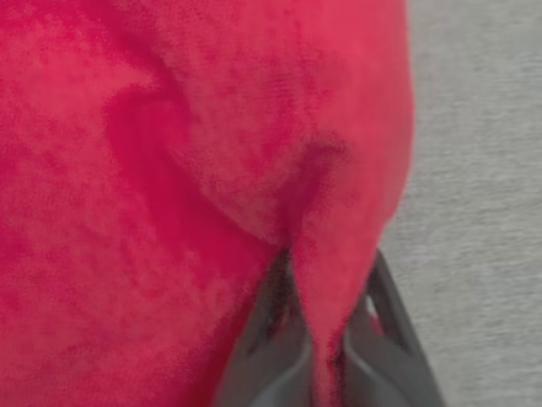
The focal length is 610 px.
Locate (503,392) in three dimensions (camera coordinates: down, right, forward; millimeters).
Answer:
(48, 59, 155)

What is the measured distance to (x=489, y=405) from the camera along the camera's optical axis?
15.4 cm

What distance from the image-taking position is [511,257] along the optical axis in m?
0.163

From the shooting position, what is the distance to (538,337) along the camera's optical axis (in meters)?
0.159

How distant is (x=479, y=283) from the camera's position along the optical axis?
16.0 cm

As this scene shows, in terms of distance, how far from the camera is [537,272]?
16.3 centimetres

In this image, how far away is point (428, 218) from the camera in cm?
16.2

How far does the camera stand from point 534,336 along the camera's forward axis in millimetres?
159

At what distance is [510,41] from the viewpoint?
179 mm

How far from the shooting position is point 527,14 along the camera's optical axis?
18.3 centimetres
